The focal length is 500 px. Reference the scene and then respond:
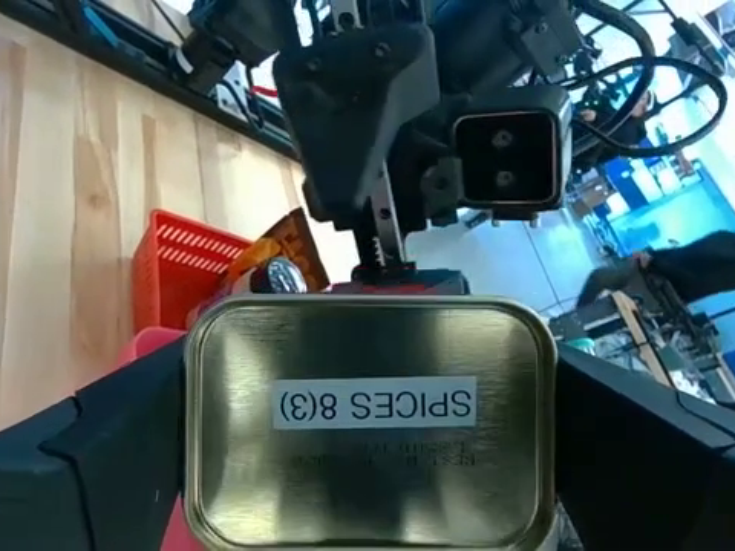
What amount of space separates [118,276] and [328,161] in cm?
32.2

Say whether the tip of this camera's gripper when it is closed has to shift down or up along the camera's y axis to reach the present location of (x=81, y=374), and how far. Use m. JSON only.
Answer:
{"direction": "down", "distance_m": 0.054}

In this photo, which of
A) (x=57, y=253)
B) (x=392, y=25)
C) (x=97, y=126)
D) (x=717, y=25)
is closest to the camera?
(x=392, y=25)

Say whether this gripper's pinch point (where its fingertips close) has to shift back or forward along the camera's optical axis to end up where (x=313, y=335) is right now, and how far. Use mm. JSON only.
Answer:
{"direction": "back", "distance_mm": 27}

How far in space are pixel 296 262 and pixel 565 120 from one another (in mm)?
269

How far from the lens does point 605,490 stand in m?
0.081

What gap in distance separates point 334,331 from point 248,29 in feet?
1.697

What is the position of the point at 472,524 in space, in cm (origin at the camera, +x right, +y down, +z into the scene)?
(1.7, 4.2, 8.6)

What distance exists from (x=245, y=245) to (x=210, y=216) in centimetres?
9.2

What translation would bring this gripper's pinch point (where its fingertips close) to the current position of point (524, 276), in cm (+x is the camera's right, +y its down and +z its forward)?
(131.3, -1.2, 424.2)

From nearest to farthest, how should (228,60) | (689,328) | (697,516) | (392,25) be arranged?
(697,516)
(392,25)
(228,60)
(689,328)

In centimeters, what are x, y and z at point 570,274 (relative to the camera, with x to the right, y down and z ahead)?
(169.0, -0.7, 434.6)

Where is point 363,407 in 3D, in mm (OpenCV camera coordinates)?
(-1, 22, 84)

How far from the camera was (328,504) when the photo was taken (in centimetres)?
8.4

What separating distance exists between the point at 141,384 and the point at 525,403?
0.208 ft

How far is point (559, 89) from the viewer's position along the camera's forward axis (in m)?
0.225

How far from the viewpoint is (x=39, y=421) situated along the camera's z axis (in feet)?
0.207

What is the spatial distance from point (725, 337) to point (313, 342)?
383.9cm

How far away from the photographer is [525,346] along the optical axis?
88mm

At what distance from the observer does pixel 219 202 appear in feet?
1.821

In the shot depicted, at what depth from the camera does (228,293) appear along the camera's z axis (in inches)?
16.17

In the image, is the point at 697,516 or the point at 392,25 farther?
the point at 392,25

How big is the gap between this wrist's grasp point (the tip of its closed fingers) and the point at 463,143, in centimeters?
15.0

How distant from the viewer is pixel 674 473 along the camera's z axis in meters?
0.068

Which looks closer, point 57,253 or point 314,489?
point 314,489

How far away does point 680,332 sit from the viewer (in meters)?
3.049

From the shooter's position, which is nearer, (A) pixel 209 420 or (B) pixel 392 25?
(A) pixel 209 420
